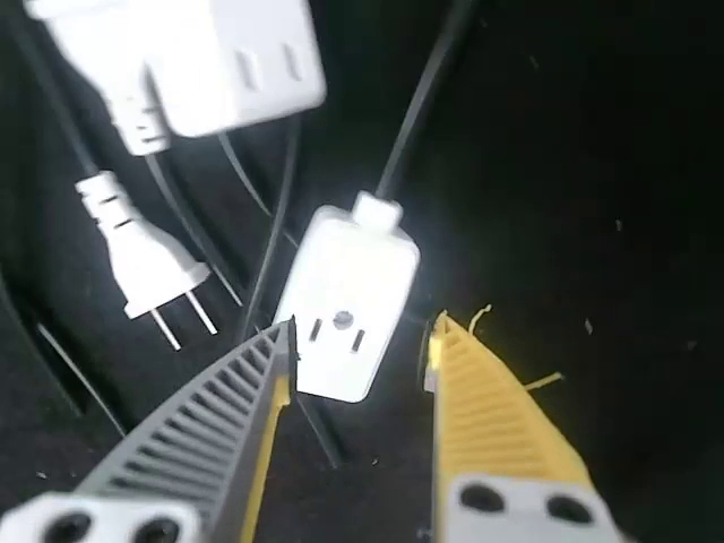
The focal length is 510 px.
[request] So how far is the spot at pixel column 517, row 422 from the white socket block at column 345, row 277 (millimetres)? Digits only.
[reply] 54
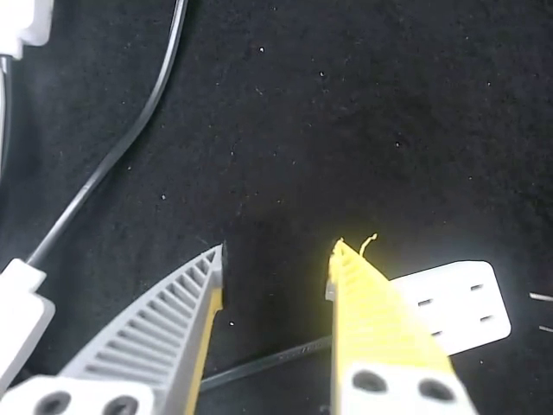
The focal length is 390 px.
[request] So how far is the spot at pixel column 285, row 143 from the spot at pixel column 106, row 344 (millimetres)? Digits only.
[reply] 112
